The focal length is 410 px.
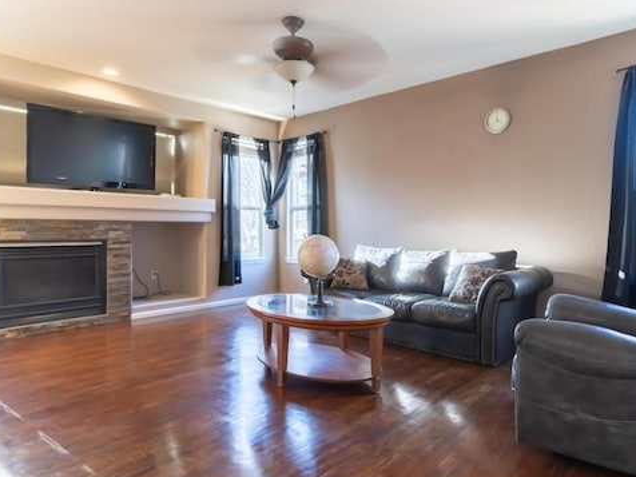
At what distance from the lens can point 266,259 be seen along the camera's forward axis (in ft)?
20.9

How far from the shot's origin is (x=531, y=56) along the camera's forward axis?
3.77 m

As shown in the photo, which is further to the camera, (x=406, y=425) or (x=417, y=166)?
(x=417, y=166)

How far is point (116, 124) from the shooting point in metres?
5.15

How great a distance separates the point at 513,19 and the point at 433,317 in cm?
245

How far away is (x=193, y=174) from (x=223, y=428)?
13.6 feet

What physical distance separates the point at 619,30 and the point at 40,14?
4572 mm

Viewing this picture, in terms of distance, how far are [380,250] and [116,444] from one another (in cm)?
315

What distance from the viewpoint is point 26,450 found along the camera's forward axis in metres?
2.12

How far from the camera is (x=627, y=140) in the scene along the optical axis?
3124 millimetres

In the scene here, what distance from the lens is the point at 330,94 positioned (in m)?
5.06

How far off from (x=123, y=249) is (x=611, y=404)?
194 inches

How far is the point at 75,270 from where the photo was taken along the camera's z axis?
4.77 meters

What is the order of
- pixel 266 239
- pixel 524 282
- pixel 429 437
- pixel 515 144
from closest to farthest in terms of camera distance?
1. pixel 429 437
2. pixel 524 282
3. pixel 515 144
4. pixel 266 239

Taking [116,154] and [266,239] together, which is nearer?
[116,154]

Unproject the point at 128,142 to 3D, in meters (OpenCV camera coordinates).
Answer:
(-2.29, -1.17, 5.25)

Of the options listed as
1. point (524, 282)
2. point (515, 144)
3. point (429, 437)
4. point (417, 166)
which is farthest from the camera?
point (417, 166)

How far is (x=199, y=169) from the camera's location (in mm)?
5668

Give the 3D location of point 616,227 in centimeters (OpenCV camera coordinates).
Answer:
(243, -9, 318)

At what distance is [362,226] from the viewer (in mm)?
5376

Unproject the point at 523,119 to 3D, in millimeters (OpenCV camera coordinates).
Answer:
(1973, -1142, 3829)

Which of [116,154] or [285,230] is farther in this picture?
[285,230]

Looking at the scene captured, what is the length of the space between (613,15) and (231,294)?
5.22 metres
